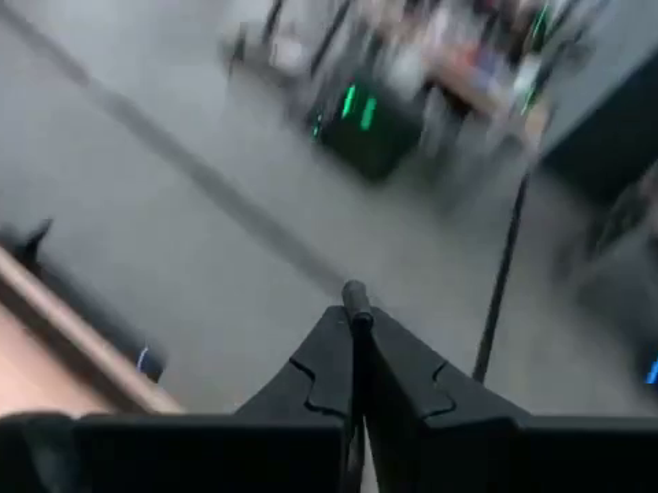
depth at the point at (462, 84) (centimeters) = 280.8
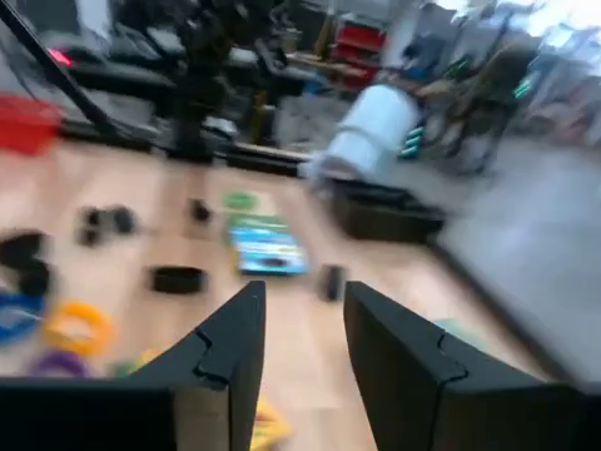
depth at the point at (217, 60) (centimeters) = 62.1
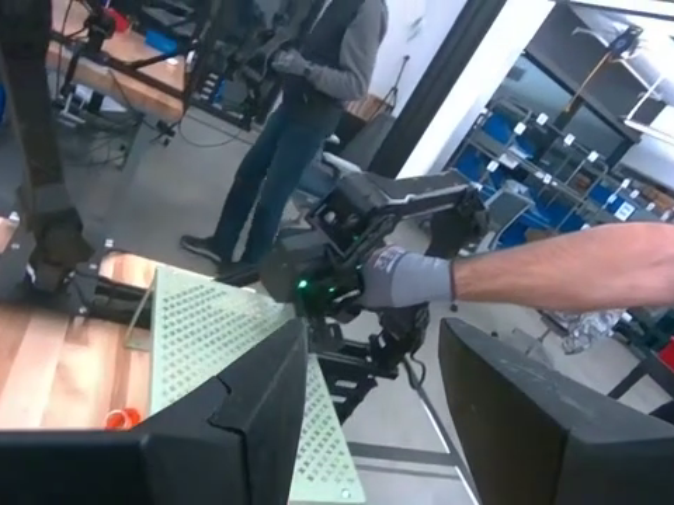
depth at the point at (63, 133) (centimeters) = 256.9
